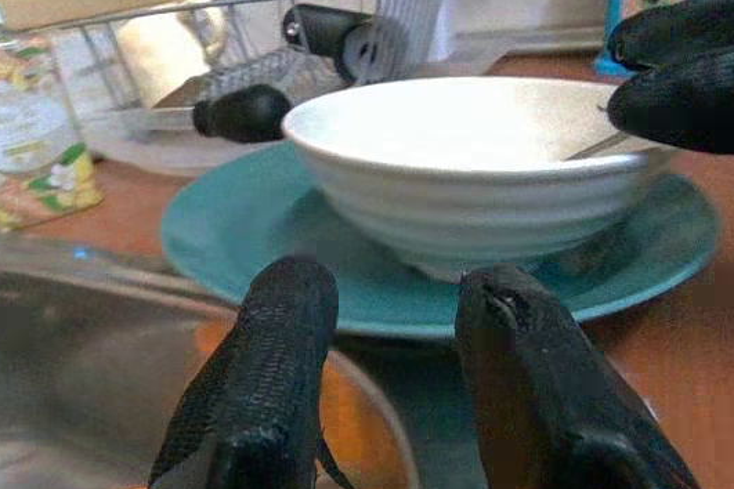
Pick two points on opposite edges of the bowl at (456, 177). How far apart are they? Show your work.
Real span ~ 11.2 cm
Endpoints: (323, 194), (669, 151)
Span in the image = sqrt((669 - 323)**2 + (194 - 151)**2) = 349 px
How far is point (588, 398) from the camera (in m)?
0.06
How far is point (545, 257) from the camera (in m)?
0.20
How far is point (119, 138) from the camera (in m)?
0.48
